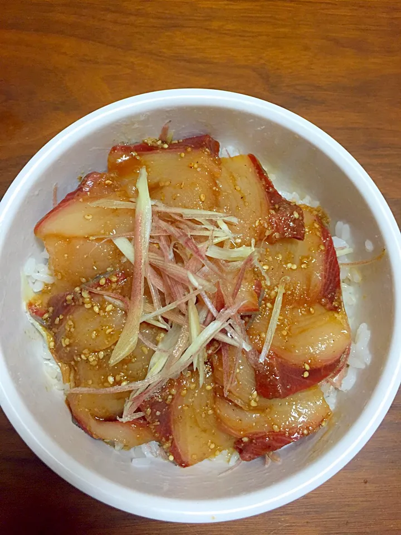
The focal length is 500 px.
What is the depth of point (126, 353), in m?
0.177
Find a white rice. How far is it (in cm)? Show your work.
Position in the image: (348, 297)
Endpoints: (45, 359), (354, 309)
Size in the image = √((354 - 45)² + (359 - 309)²) = 313 px
True size ≈ 12.8 cm
Distance = focal length · true size / size in the image = 500 · 12.8 / 313 = 20.4 cm
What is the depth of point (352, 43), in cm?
23.9
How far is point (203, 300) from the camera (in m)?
0.179
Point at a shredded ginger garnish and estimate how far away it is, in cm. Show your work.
Position in the image: (178, 290)
Endpoints: (136, 417), (185, 210)
Size in the image = √((185 - 136)² + (417 - 210)²) = 213 px
True size ≈ 7.6 cm
Distance = focal length · true size / size in the image = 500 · 7.6 / 213 = 17.8 cm
